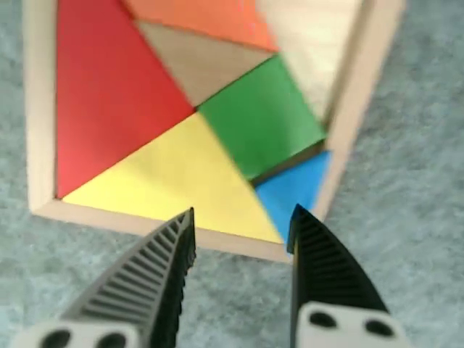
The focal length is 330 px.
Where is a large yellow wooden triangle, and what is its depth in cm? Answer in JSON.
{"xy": [183, 170], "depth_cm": 12.2}
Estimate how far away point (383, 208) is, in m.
0.135
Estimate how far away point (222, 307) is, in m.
0.167
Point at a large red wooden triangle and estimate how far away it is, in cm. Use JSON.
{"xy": [118, 98], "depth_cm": 10.8}
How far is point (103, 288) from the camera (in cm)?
8.5
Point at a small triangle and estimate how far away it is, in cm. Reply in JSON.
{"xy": [204, 63], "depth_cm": 10.2}
